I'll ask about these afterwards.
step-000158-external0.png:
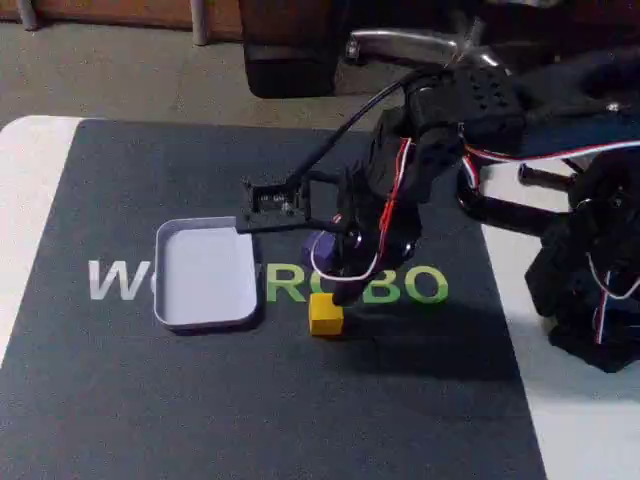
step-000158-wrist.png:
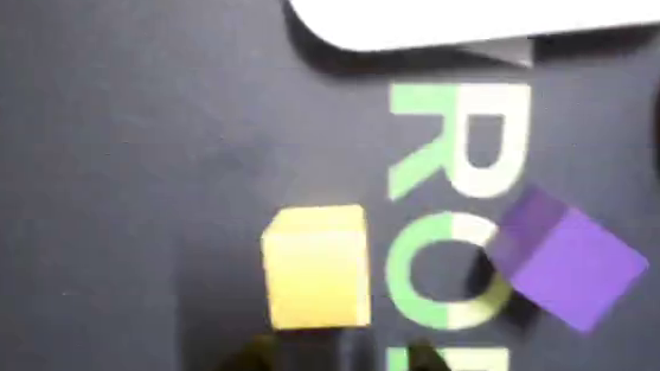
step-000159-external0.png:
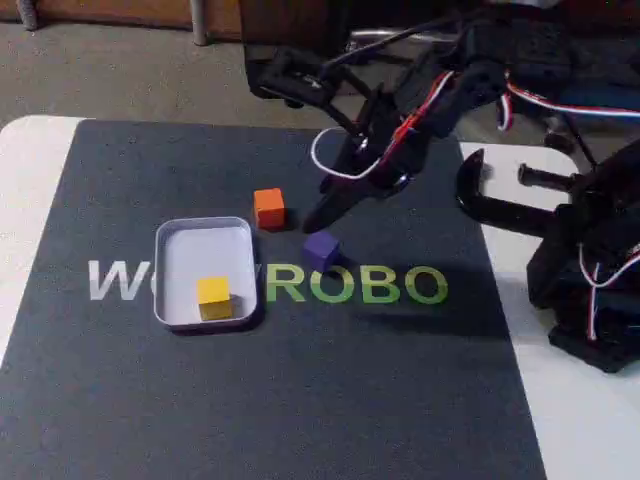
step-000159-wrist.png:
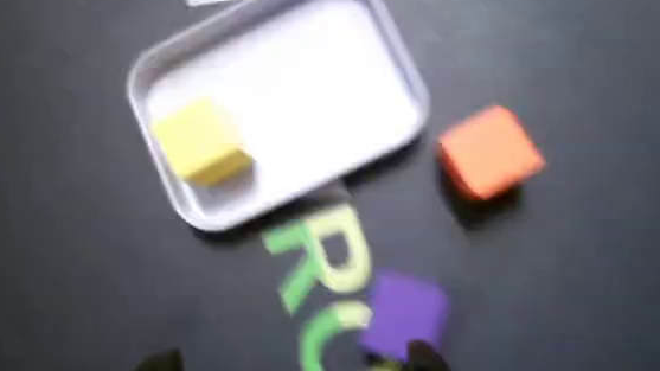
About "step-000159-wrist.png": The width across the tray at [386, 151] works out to 4.8 in.
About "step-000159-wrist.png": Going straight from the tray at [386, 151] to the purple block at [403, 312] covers 2.6 in.
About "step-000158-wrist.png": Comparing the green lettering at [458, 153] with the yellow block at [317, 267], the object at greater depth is the green lettering.
